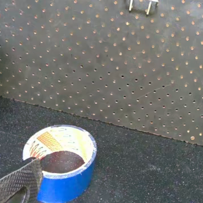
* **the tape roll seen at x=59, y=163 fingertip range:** 0.207 m
